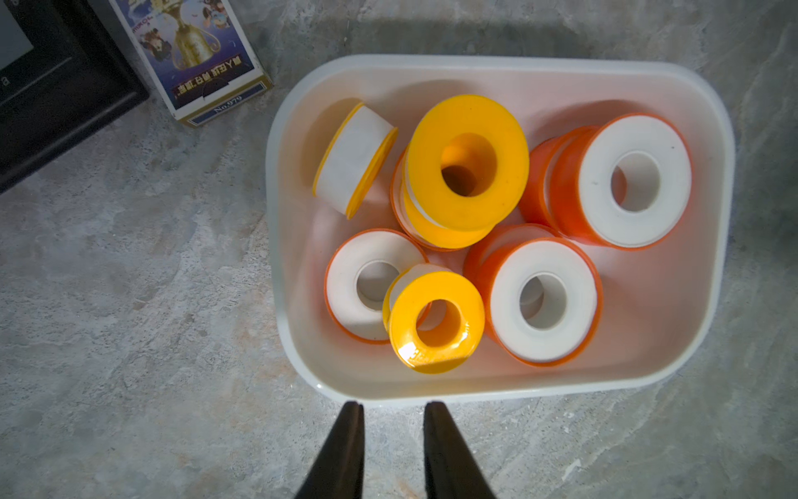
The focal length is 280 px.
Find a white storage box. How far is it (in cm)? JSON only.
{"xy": [518, 62], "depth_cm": 14.2}
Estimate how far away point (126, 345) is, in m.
0.202
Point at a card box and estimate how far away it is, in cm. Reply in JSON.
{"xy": [203, 56], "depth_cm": 16.8}
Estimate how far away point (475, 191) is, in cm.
16.0
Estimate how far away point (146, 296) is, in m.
0.199
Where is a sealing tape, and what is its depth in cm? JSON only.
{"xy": [505, 164], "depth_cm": 14.8}
